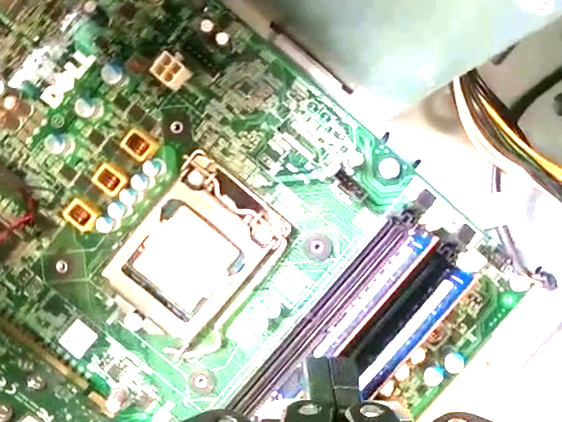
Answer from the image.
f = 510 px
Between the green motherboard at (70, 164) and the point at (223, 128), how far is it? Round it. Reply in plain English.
The segment joining the point at (223, 128) and the green motherboard at (70, 164) has a length of 6 centimeters.
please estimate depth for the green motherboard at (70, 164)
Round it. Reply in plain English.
The z-distance from the camera to the green motherboard at (70, 164) is 21 centimeters.
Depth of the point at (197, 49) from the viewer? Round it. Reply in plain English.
From the viewpoint of this photo, the point at (197, 49) is 20 centimeters away.
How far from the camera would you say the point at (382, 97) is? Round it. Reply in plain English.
The range from the camera to the point at (382, 97) is 19 centimeters.
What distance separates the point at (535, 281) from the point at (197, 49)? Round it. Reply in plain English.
Going straight from the point at (535, 281) to the point at (197, 49) covers 17 centimeters.
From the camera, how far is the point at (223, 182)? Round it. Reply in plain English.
The point at (223, 182) has a depth from the camera of 21 centimeters.
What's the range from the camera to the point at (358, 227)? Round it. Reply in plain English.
Looking through the camera, the point at (358, 227) is about 21 centimeters away.
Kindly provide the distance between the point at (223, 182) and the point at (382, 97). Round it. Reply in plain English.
distance from the point at (223, 182) to the point at (382, 97) is roughly 7 centimeters
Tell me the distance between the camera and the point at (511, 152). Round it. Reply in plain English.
The depth of the point at (511, 152) is 20 centimeters.
